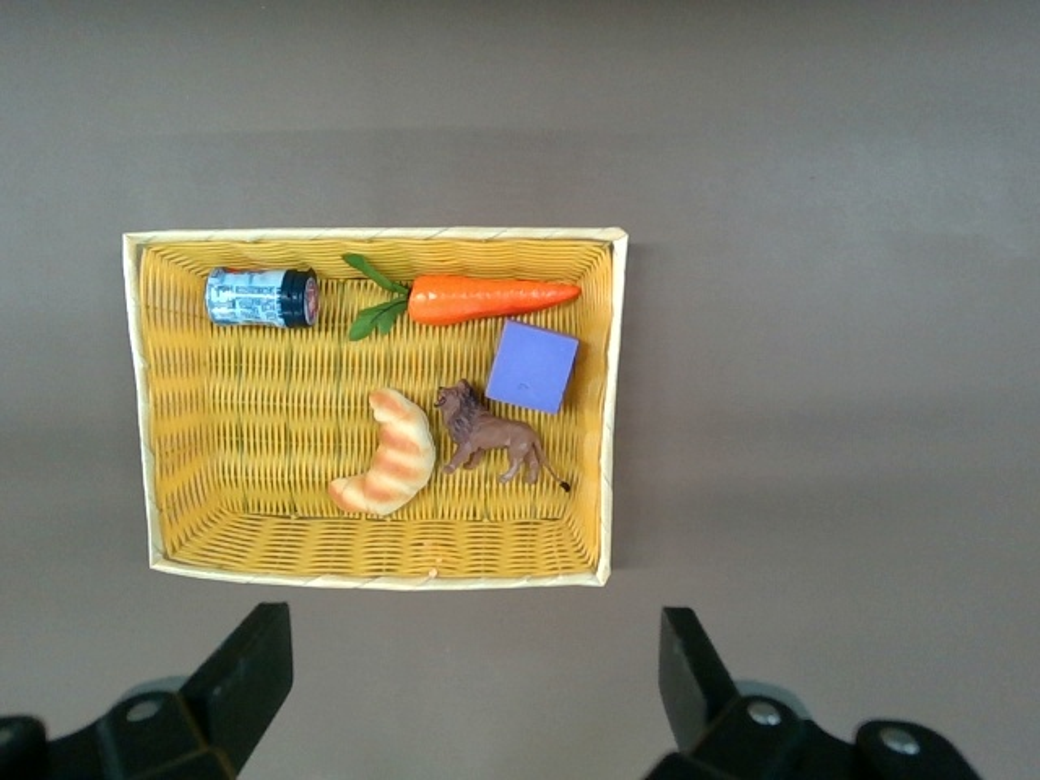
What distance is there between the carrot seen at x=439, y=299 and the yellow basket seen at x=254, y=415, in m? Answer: 0.202 meters.
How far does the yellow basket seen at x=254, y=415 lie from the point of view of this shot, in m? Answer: 0.560 meters.
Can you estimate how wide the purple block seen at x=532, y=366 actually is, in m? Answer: 0.060 meters.
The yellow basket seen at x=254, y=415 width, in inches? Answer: 14.7 inches.
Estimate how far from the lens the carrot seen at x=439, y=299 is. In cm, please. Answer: 51.4 centimeters.
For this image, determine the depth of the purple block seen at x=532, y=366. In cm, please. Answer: 49.5 centimeters.
